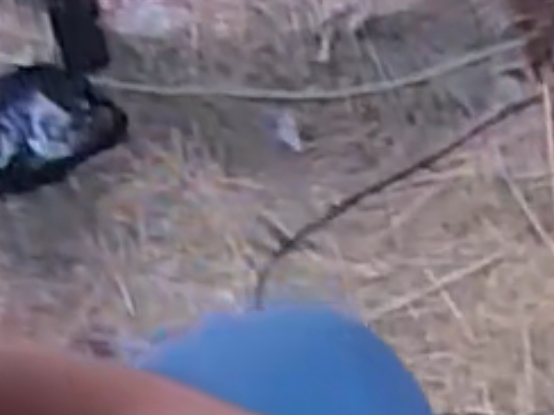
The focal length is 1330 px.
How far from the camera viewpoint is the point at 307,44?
1.525 m

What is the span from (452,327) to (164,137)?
0.387 metres

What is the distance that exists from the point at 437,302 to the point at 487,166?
0.592 feet

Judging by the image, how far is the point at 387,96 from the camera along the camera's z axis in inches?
54.56

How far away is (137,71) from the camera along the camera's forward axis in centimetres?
143.9

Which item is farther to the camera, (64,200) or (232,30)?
(232,30)

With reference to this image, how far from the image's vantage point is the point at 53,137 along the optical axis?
129.6cm

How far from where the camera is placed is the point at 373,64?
4.804 ft

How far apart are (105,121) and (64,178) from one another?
7.4cm

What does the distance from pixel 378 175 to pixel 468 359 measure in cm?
27.1

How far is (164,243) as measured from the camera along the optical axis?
1.266m

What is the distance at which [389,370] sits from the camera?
557 millimetres

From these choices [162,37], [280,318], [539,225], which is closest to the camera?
[280,318]

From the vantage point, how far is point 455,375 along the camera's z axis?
1132 millimetres

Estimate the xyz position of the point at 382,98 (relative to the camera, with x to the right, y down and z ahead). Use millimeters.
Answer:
(110, -113, 1386)

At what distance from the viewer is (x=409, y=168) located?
132.8 centimetres

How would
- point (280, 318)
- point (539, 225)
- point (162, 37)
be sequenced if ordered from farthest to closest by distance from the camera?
point (162, 37) > point (539, 225) > point (280, 318)

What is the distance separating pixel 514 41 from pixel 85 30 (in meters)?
0.449

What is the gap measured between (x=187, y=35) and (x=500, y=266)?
461 mm

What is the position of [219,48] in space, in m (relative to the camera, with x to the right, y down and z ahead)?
(-0.061, -0.170, 1.455)

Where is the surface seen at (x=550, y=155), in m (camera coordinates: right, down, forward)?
(0.266, -0.051, 1.285)

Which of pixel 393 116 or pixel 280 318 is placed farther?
pixel 393 116
